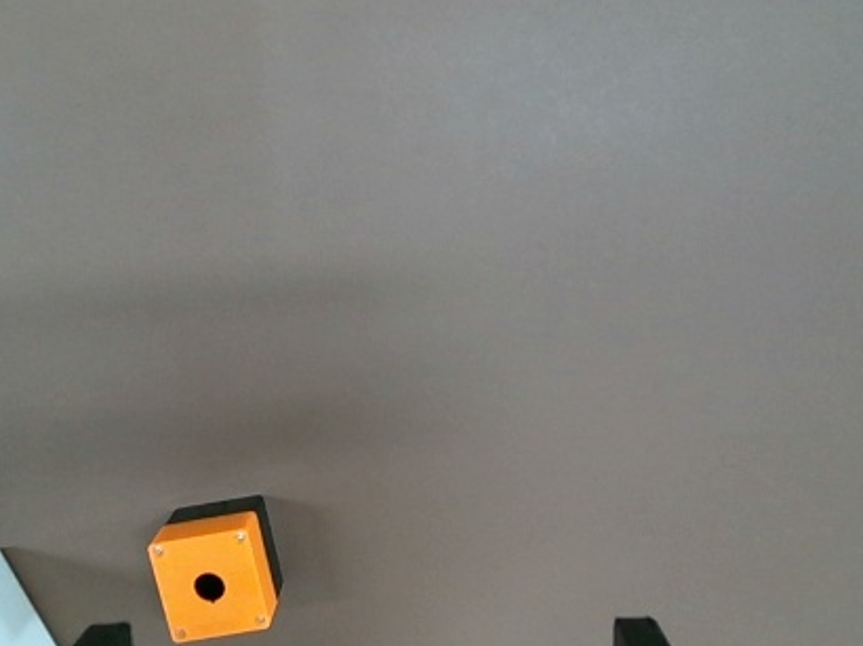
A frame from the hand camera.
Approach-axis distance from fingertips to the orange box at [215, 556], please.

15.4 inches

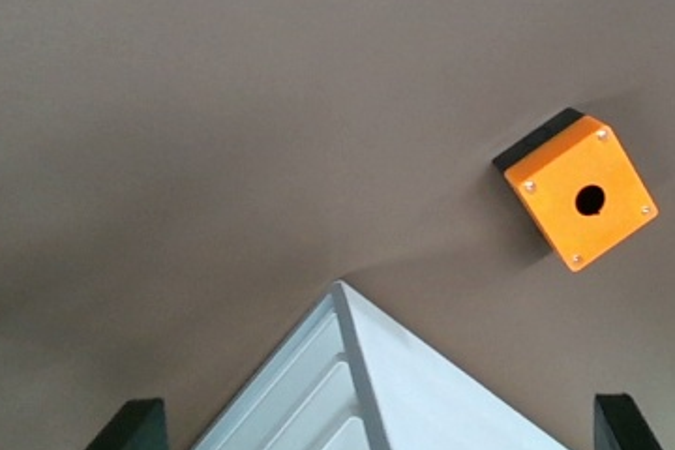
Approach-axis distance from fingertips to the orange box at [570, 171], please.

12.1 inches

